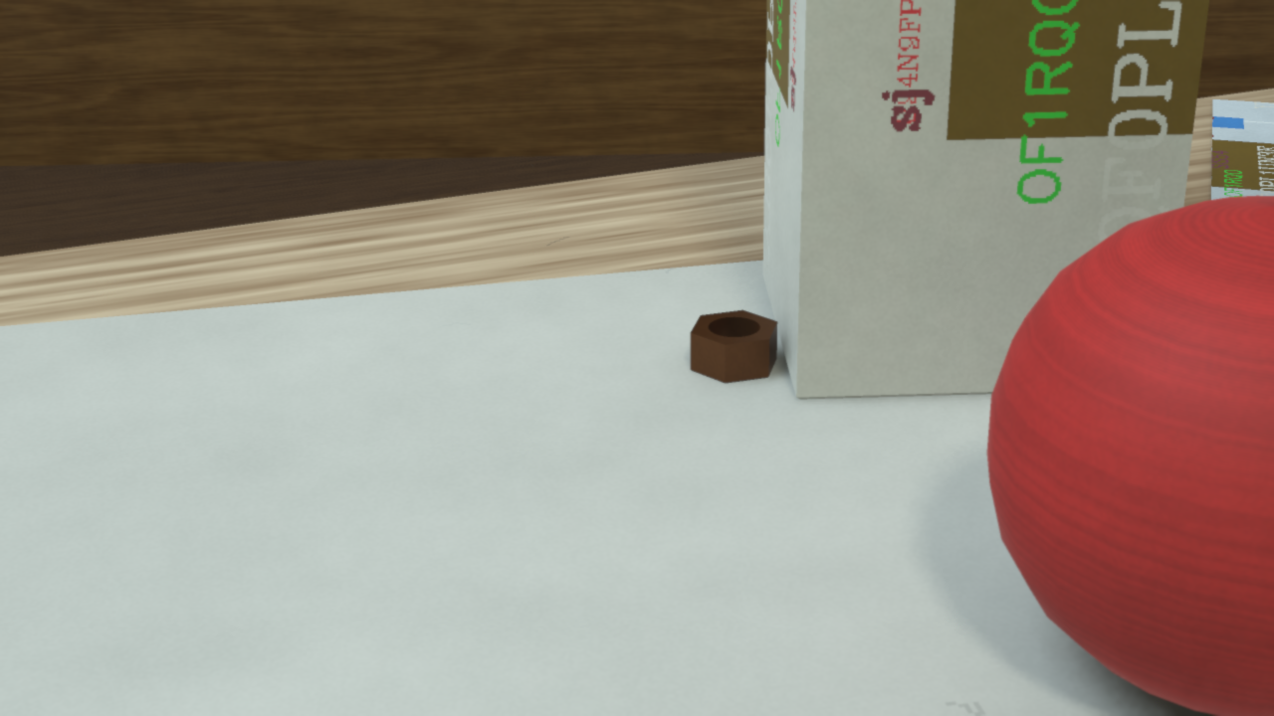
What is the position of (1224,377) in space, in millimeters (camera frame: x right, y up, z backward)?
(69, -2, -193)

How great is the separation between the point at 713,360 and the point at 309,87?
2795mm

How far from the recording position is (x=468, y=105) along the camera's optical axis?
302.5 centimetres

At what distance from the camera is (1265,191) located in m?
0.429

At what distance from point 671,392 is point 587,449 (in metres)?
0.029

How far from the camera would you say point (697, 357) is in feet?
1.082

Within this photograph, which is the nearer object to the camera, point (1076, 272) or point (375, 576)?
point (1076, 272)

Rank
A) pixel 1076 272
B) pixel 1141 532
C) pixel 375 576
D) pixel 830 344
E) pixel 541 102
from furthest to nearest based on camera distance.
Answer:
pixel 541 102, pixel 830 344, pixel 375 576, pixel 1076 272, pixel 1141 532

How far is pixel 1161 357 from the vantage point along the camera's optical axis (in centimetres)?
19.8

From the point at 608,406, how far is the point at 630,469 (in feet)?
0.088

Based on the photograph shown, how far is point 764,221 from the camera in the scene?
37.1 centimetres

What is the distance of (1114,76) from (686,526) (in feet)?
0.366

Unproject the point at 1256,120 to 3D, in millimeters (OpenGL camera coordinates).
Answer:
(184, 70, -489)

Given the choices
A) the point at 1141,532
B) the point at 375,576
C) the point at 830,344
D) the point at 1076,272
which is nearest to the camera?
the point at 1141,532

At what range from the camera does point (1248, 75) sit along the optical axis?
3.012 meters

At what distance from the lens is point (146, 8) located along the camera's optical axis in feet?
9.673

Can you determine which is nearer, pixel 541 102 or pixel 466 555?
pixel 466 555

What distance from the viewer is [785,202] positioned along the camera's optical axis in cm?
32.8

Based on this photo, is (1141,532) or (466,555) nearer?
(1141,532)

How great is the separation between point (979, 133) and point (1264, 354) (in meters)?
0.114

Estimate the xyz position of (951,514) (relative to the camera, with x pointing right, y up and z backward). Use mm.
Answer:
(53, -26, -278)

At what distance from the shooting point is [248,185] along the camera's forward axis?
115.52 inches
